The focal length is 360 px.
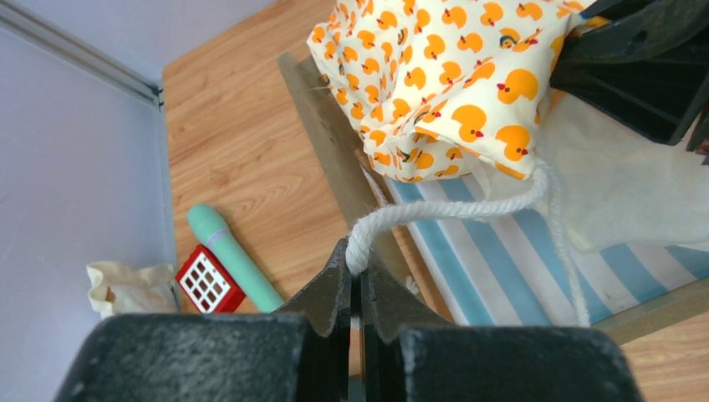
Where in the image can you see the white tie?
(435, 211)

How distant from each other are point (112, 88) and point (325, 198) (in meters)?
0.465

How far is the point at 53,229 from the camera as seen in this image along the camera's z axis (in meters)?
0.466

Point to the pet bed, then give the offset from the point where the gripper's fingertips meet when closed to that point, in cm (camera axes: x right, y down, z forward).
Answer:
[485, 268], offset (10.6, 3.6, 15.4)

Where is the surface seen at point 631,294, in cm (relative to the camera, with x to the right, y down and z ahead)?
(19.8, 6.6, 26.2)

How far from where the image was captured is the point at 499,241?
1.002 feet

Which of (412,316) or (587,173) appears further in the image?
(587,173)

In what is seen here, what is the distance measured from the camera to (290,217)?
1.637 ft

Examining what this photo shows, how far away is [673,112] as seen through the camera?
0.142 m

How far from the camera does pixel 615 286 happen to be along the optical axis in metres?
0.267

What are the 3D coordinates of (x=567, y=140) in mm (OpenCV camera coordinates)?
(110, -34, 192)

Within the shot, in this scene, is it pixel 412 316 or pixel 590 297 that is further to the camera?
pixel 590 297

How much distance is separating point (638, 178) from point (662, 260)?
10.9cm

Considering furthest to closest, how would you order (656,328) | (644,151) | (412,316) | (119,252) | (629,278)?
(119,252), (629,278), (656,328), (644,151), (412,316)

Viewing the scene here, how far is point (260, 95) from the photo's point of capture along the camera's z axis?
1.864ft

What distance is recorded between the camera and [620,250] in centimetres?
27.3

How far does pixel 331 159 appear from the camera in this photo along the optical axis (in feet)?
1.040

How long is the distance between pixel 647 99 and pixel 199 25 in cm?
66.5

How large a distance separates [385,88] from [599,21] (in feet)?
0.579
